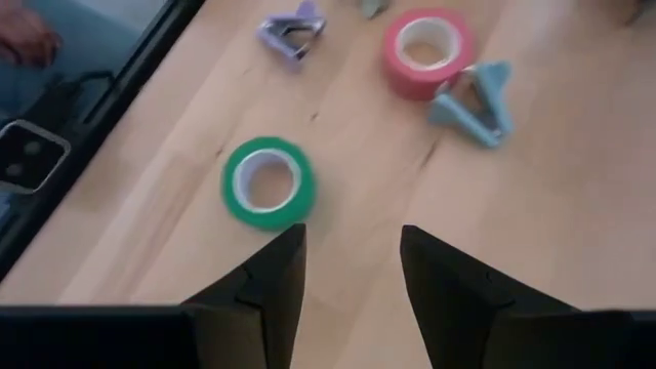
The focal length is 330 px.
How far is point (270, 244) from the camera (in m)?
0.089
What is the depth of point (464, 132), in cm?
23.7
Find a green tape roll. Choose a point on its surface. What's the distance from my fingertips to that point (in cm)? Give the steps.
Where the fingertips would meet: pixel (358, 241), depth ~ 10.9 cm
Green tape roll: pixel (262, 152), depth ~ 22.1 cm
Forward = object depth - fingertip depth = 22.1 - 10.9 = 11.2 cm
Right of the fingertips ~ -5.2 cm
Down from the fingertips ~ -4.0 cm
Straight-line distance = sqrt(forward**2 + right**2 + down**2) = sqrt(11.2**2 + (-5.2)**2 + (-4.0)**2) = 13.0 cm
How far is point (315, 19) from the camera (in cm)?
25.1
